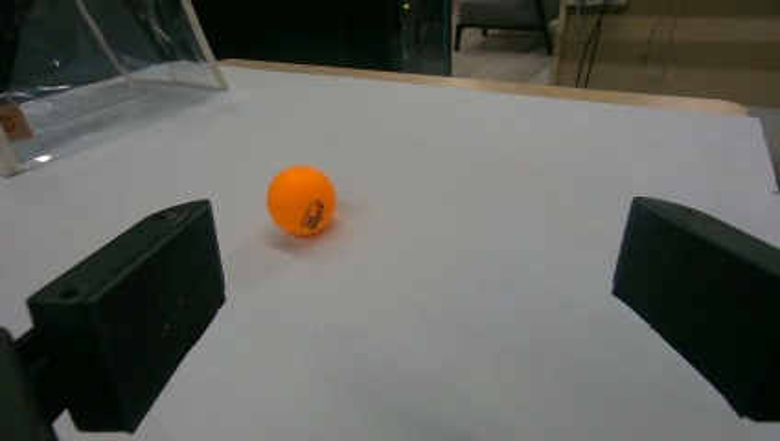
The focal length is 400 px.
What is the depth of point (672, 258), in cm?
7.5
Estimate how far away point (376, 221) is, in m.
0.25
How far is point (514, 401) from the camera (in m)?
0.14
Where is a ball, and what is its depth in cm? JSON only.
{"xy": [302, 199], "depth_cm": 21.8}
